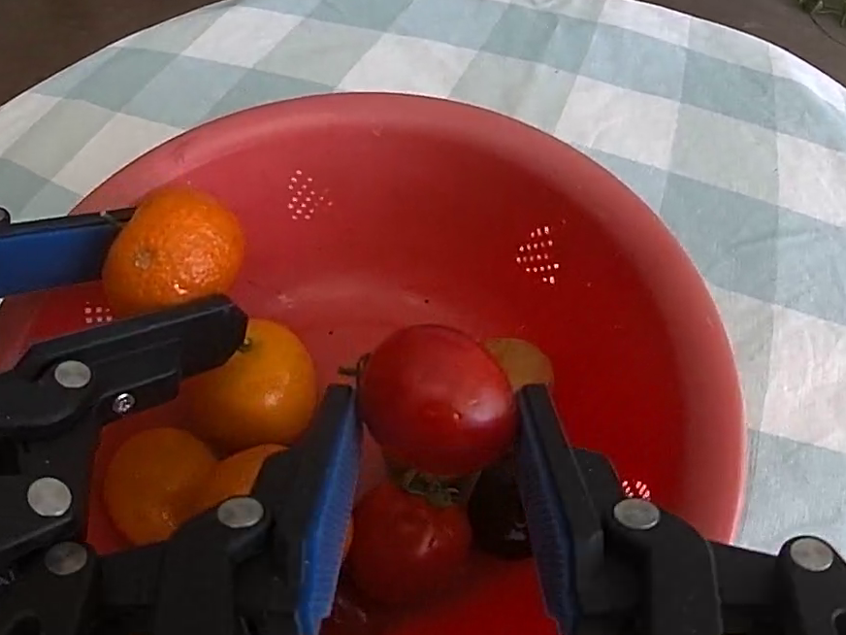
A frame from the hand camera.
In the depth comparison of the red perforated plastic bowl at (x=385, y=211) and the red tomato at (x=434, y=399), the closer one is the red tomato.
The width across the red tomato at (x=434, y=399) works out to 2.8 cm.
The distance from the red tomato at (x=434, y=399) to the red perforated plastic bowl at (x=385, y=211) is 9.9 cm.
